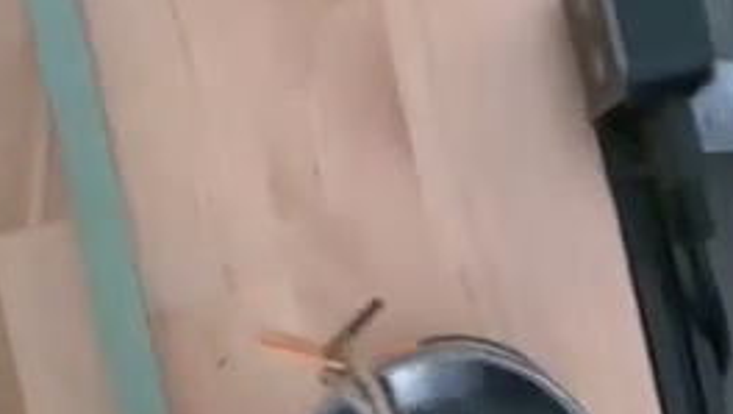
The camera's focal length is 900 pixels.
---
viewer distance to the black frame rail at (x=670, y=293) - 27.4 centimetres
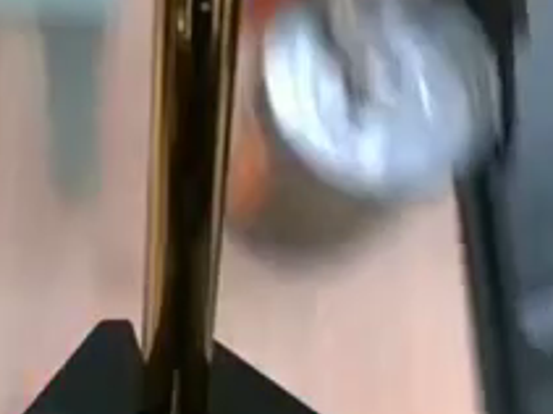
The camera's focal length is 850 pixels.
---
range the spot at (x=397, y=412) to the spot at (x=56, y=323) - 13.6 centimetres
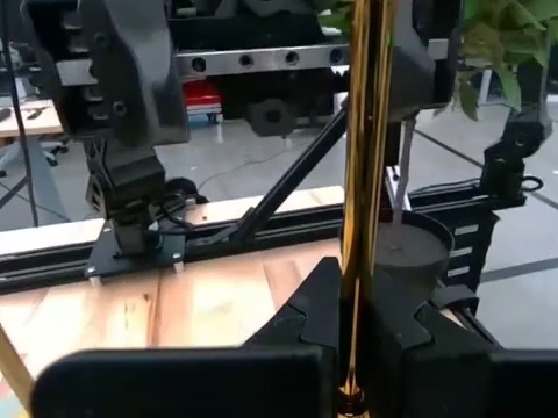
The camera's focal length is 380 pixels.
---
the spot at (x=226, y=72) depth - 17.6 centimetres
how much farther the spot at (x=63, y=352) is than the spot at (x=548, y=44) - 18.8 centimetres
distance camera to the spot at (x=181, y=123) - 15.1 centimetres
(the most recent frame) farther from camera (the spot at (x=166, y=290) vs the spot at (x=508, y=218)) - the spot at (x=508, y=218)
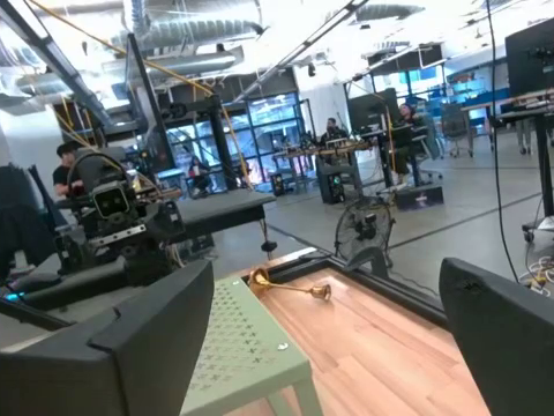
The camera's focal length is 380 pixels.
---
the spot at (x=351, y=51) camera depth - 536.8 centimetres
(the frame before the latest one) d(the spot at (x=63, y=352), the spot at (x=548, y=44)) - 51.4 centimetres
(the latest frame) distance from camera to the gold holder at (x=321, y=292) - 71.6 centimetres
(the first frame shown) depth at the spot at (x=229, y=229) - 29.0 centimetres
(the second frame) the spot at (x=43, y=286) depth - 32.1 centimetres
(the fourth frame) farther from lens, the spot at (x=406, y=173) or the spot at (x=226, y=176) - the spot at (x=406, y=173)
